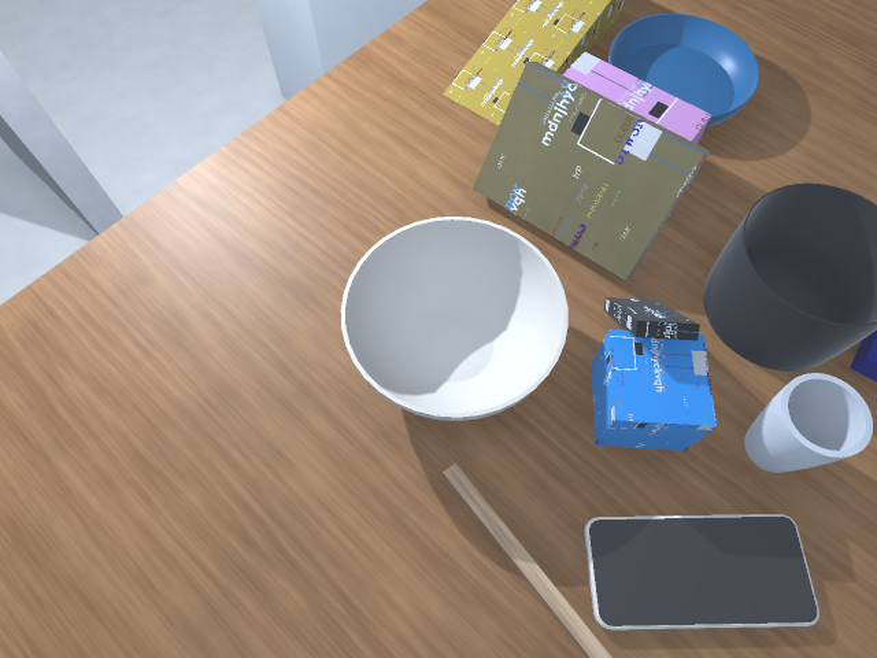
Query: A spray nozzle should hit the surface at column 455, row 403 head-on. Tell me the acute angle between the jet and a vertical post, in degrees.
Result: 44
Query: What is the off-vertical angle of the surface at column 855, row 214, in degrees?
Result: 0
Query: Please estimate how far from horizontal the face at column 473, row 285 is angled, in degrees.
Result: 40
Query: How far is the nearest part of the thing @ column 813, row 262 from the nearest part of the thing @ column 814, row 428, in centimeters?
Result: 3.3
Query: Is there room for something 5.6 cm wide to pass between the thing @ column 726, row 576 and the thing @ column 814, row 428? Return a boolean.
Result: false
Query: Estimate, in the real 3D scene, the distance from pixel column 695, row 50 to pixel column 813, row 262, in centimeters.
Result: 25.9
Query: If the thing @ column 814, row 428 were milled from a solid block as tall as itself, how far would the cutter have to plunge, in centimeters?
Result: 6.7
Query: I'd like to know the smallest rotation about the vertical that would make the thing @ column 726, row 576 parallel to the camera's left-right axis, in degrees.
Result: 1
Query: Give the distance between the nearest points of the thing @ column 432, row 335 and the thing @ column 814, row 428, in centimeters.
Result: 13.9
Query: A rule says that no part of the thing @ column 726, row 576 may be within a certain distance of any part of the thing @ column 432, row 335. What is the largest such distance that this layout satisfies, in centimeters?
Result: 9.5
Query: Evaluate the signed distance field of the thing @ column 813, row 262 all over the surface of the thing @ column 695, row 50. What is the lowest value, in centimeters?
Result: 12.0
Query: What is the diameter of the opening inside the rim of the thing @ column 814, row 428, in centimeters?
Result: 4.7
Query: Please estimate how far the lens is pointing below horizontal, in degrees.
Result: 63
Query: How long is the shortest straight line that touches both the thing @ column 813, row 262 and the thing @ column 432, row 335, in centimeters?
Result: 12.5
